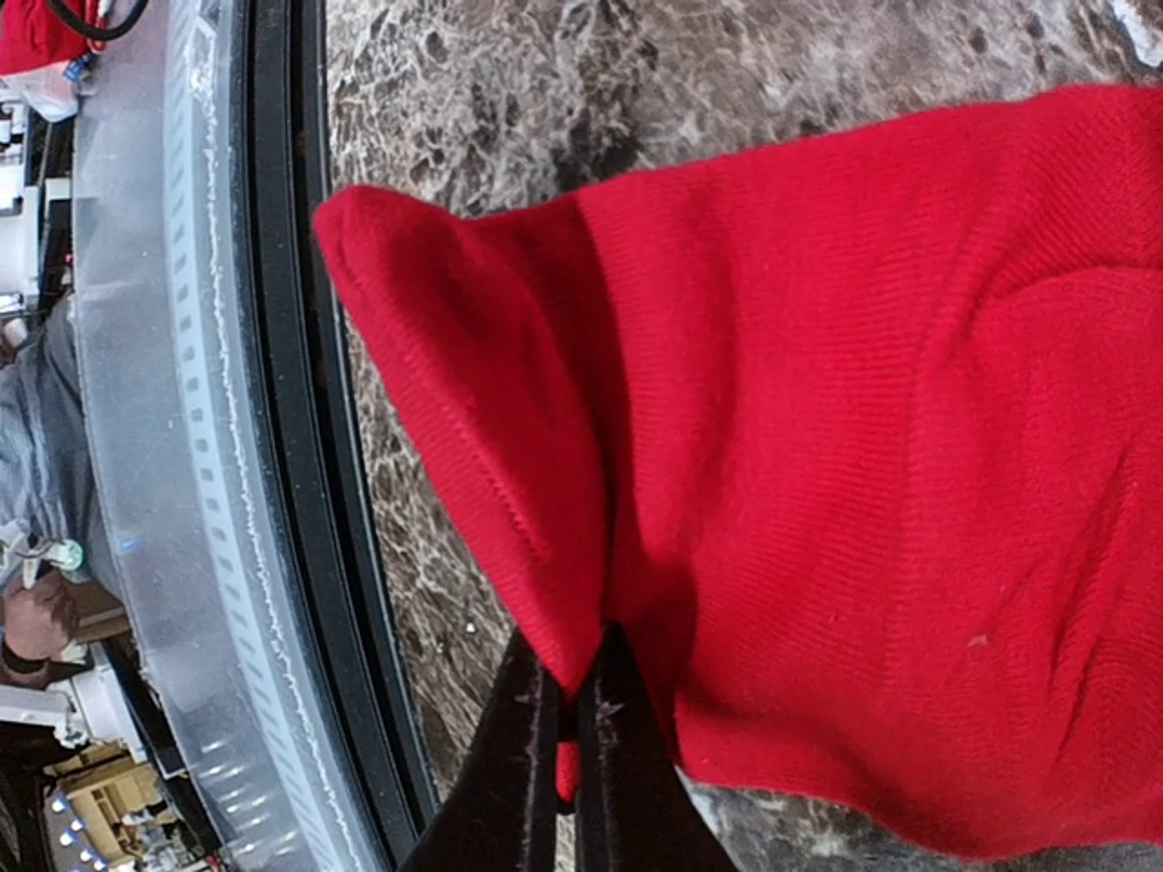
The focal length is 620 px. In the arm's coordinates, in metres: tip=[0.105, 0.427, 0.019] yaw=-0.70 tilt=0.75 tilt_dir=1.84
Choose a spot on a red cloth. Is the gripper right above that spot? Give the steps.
Red cloth: pixel (802, 409)
Spot straight below the gripper: (591, 645)
Offset right in the picture ≈ 0.027 m
Offset up in the picture ≈ 0.036 m
Picture right, in the arm's axes = (cos(yaw), sin(yaw)) = (cos(-0.70), sin(-0.70)) = (0.765, -0.644)
Picture up, in the arm's axes = (-sin(yaw), cos(yaw)) = (0.644, 0.765)
Move = offset right × picture right + offset up × picture up = 0.027 × (0.765, -0.644) + 0.036 × (0.644, 0.765) = (0.044, 0.010) m
Goal = tip + move = (0.105, 0.427) + (0.044, 0.010) = (0.149, 0.437) m
Length of the move = √(0.044² + 0.010²) = 0.045 m
Lined up (within 0.02 m)? 0.045 ≥ 0.02, so no
